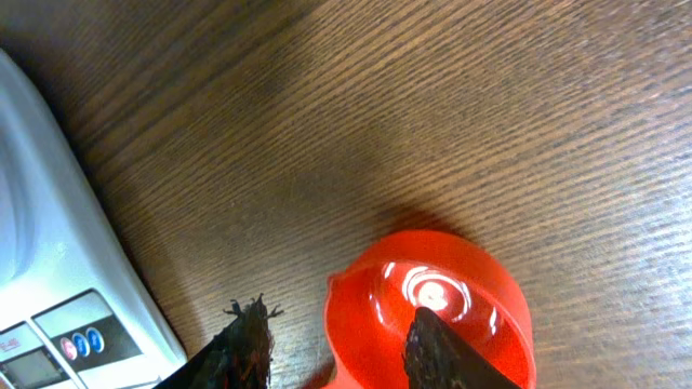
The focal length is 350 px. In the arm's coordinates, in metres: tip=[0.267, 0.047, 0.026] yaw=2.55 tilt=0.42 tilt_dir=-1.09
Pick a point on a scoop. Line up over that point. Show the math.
Scoop: pixel (366, 330)
Where the gripper would land: (374, 276)
Gap right in the picture ≈ -0.002 m
Gap up in the picture ≈ -0.019 m
Picture right, in the arm's axes = (cos(yaw), sin(yaw)) = (cos(2.55), sin(2.55)) = (-0.830, 0.558)
Picture up, in the arm's axes = (-sin(yaw), cos(yaw)) = (-0.558, -0.830)
Move = gap right · picture right + gap up · picture up = -0.002 · (-0.830, 0.558) + (-0.019) · (-0.558, -0.830) = (0.012, 0.015) m
Target = tip + move = (0.267, 0.047) + (0.012, 0.015) = (0.279, 0.062) m
Distance to move = √(0.012² + 0.015²) = 0.019 m
Lined up before moving (within 0.02 m)? 0.019 < 0.02, so yes
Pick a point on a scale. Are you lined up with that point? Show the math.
Scale: pixel (88, 338)
Where the gripper would land: (374, 276)
Gap right in the picture ≈ -0.146 m
Gap up in the picture ≈ -0.057 m
Picture right, in the arm's axes = (cos(yaw), sin(yaw)) = (cos(2.55), sin(2.55)) = (-0.830, 0.558)
Picture up, in the arm's axes = (-sin(yaw), cos(yaw)) = (-0.558, -0.830)
Move = gap right · picture right + gap up · picture up = -0.146 · (-0.830, 0.558) + (-0.057) · (-0.558, -0.830) = (0.153, -0.034) m
Target = tip + move = (0.267, 0.047) + (0.153, -0.034) = (0.420, 0.013) m
Distance to move = √(0.153² + (-0.034)²) = 0.157 m
Lined up (within 0.02 m)? 0.157 ≥ 0.02, so no
